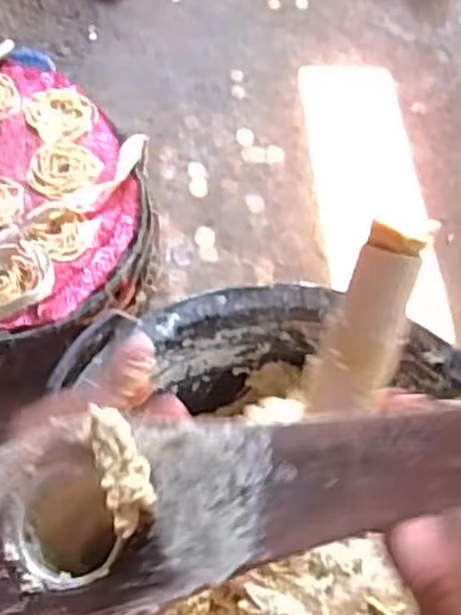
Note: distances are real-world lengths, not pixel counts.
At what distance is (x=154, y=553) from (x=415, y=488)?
7.6 centimetres

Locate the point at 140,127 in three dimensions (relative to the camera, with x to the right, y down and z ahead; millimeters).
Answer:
(-120, -227, 1044)

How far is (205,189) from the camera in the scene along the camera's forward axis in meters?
1.003

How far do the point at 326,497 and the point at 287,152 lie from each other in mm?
864

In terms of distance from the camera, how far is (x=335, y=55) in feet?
3.756

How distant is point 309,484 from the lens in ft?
0.715

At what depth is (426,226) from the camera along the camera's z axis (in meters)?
1.021

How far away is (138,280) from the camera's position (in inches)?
30.69

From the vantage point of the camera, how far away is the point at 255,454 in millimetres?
225

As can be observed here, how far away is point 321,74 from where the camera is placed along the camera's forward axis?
1108 millimetres

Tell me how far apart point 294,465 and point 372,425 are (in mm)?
24

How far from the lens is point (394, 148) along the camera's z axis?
3.531 feet

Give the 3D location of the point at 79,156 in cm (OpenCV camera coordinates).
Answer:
(-15.5, -15.0, 80.9)

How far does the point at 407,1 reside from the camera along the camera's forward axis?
1.227 meters

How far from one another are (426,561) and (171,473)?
21.1cm

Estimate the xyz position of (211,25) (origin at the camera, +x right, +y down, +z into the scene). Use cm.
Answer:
(-3.3, -38.4, 115.6)
